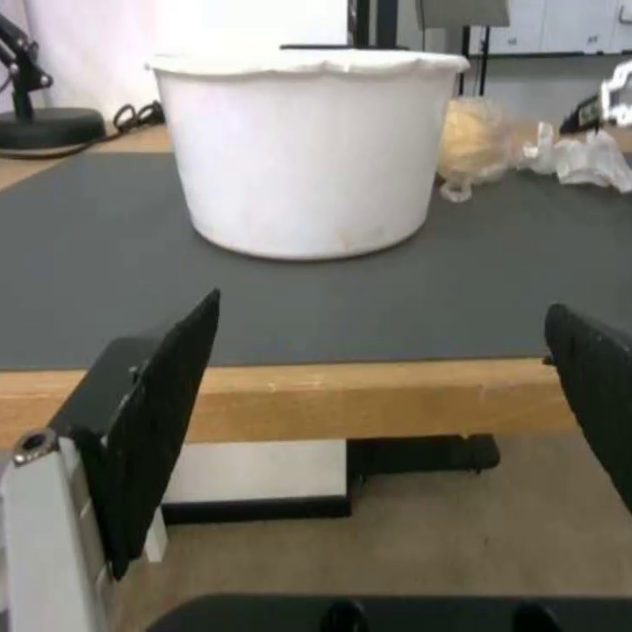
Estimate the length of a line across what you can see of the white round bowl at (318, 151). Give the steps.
Physical size ≈ 18.7 cm
Endpoints: (168, 133), (437, 166)
Size in the image = √((437 - 168)² + (166 - 133)²) = 271 px
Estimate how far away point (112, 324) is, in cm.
22.9
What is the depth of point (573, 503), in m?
1.172
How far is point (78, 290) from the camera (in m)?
0.258
